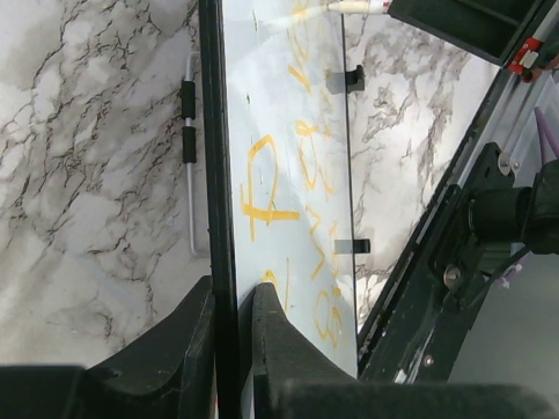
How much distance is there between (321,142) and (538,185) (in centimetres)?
30.3

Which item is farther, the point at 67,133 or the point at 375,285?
the point at 375,285

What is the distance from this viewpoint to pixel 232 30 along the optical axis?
134 mm

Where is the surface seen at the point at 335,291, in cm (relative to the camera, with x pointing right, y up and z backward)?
(3.7, -5.5, -30.2)

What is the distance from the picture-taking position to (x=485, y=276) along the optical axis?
0.555 metres

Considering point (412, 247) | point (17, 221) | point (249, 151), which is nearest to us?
point (249, 151)

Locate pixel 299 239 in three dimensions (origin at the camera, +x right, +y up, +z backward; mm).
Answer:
(9, -14, -207)

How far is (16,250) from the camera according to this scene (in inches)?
10.38

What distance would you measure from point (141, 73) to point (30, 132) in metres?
0.087

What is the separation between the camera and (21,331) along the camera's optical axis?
0.262m

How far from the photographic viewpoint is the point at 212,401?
119 mm

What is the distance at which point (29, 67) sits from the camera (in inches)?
10.82

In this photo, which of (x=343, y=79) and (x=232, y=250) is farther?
(x=343, y=79)

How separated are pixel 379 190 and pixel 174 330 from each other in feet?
1.281

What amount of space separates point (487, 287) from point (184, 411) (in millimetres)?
557

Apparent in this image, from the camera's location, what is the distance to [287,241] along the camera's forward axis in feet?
0.614

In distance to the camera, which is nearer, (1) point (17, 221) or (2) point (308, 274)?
(2) point (308, 274)

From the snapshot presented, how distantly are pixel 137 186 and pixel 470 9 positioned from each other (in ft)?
0.797

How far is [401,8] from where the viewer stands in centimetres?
31.1

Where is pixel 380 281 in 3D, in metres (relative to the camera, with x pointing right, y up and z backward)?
(0.101, -0.073, -0.459)

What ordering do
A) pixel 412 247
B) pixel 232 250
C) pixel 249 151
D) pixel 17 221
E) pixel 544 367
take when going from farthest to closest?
1. pixel 544 367
2. pixel 412 247
3. pixel 17 221
4. pixel 249 151
5. pixel 232 250

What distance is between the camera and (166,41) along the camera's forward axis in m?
0.332

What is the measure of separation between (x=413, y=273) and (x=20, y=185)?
0.380 metres
